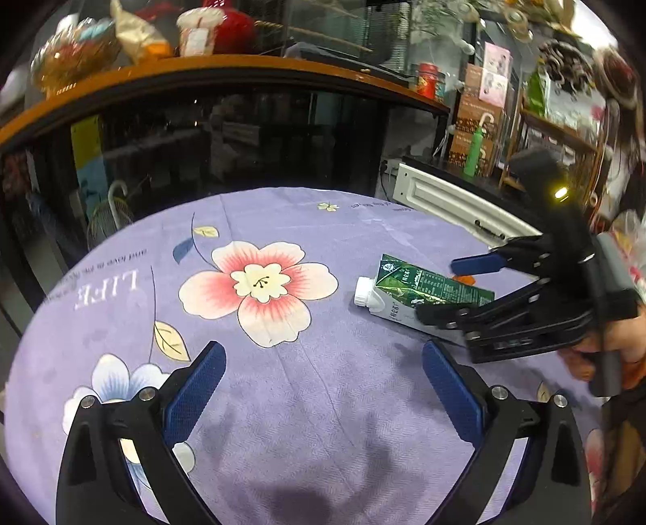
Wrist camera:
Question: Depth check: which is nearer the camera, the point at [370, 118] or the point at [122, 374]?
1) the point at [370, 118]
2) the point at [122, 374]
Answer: 2

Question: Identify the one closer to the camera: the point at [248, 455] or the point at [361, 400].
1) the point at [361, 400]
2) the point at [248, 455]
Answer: 2

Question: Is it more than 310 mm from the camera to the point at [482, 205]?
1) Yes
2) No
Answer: 1

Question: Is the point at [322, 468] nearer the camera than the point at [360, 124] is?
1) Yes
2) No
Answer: 1

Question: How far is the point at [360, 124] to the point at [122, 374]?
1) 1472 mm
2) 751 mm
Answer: 1

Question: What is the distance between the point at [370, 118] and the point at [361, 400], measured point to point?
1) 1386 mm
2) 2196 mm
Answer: 1

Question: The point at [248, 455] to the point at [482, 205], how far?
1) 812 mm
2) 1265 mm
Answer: 1

